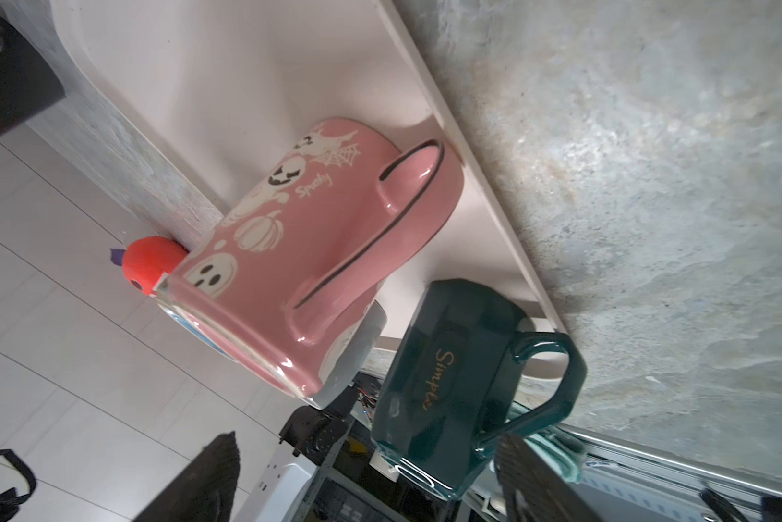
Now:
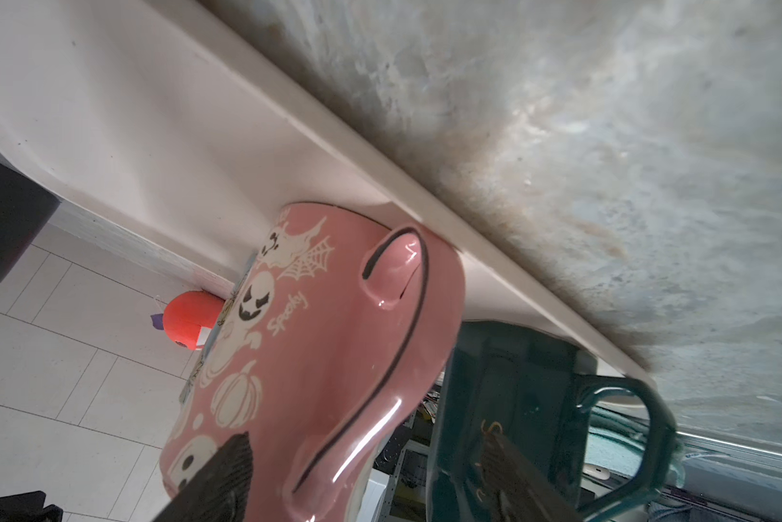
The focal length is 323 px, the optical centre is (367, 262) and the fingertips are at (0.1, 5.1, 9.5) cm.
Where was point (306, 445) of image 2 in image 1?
[312, 281]
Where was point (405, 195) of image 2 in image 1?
[437, 103]
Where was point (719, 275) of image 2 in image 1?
[633, 227]
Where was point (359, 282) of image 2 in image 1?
[375, 182]
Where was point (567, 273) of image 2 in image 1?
[531, 221]
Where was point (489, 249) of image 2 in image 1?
[483, 178]
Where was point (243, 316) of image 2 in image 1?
[272, 183]
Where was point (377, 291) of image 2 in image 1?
[388, 194]
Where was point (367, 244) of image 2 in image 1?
[385, 159]
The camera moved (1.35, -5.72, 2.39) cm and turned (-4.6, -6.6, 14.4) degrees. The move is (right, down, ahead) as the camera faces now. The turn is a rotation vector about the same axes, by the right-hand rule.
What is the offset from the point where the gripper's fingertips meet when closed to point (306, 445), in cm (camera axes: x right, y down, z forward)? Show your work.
In image 1: (312, 281)
Lens distortion: small
With the camera's turn undone = (312, 281) rotated by (4.6, 6.6, -14.4) degrees = (353, 263)
Disparity in y = 263 - 445 = -182 px
Pixels from centre = 263 - 262 = 1 px
Depth = (focal length * move down - pixels from centre * move ahead) / disparity = (323 * (-5.72) - 1 * 2.39) / (-182) = (-1847.56 - 2.39) / (-182) = -1849.95 / (-182) = 10.2 cm
Right of the camera ~ -1.9 cm
Down from the camera ~ 5.3 cm
From the fingertips = (right, down, depth) - fingertips = (-1.9, 5.3, 10.2) - (0.1, 5.1, 9.5) = (-2.0, 0.2, 0.7) cm
Between the fingers? yes
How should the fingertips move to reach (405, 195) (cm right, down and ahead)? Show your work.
In image 1: (437, 103)
Lens distortion: small
With the camera's turn undone = (437, 103) rotated by (4.6, 6.6, -14.4) degrees = (432, 46)
Disparity in y = 46 - 195 = -149 px
Pixels from centre = 46 - 262 = -216 px
Depth = (focal length * move down - pixels from centre * move ahead) / disparity = (323 * (-5.72) - (-216) * 2.39) / (-149) = (-1847.56 - (-516.24)) / (-149) = -1331.32 / (-149) = 8.9 cm
Right of the camera ~ 1.0 cm
Down from the camera ~ -1.7 cm
From the fingertips = (right, down, depth) - fingertips = (1.0, -1.7, 8.9) - (0.1, 5.1, 9.5) = (0.9, -6.8, -0.6) cm
Between the fingers? no
